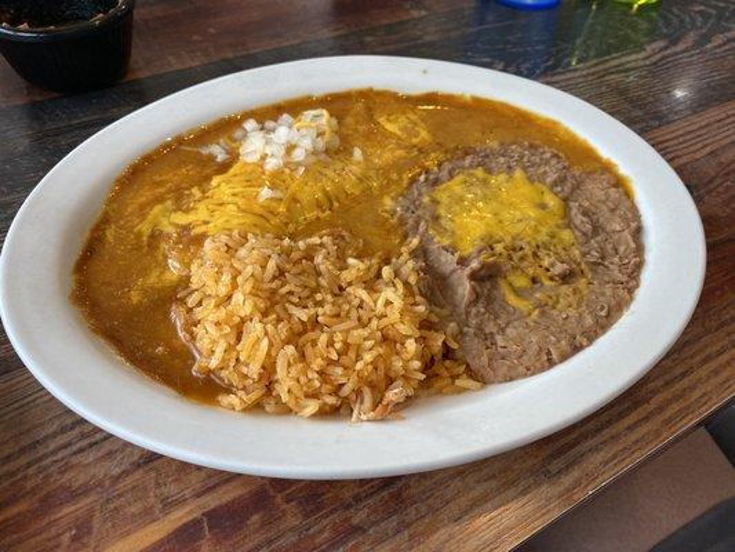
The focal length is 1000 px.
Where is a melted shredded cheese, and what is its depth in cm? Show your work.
Position in the image: (512, 235)
Endpoints: (447, 181), (582, 291)
Size in pixels = sqrt((582 - 447)^2 + (291 - 181)^2) = 174 px
Actual size ≈ 7.6 cm
Depth = focal length * actual size / size in pixels = 1000 * 7.6 / 174 = 43.7 cm
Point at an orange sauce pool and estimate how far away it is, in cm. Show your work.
Position in the image: (312, 202)
Endpoints: (72, 293), (548, 119)
Size in pixels = sqrt((548 - 72)^2 + (293 - 119)^2) = 507 px
Actual size ≈ 23.2 cm
Depth = focal length * actual size / size in pixels = 1000 * 23.2 / 507 = 45.8 cm
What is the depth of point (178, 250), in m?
0.43
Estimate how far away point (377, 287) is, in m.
0.41
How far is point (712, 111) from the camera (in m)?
0.56
